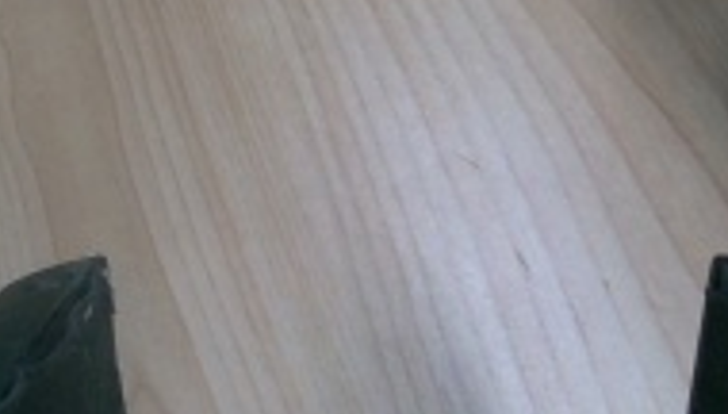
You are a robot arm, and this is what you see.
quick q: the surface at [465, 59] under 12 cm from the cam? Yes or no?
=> no
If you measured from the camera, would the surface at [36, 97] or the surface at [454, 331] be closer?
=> surface at [454, 331]
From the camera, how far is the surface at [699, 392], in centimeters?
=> 9.9
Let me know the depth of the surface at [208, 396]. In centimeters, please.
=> 15.8
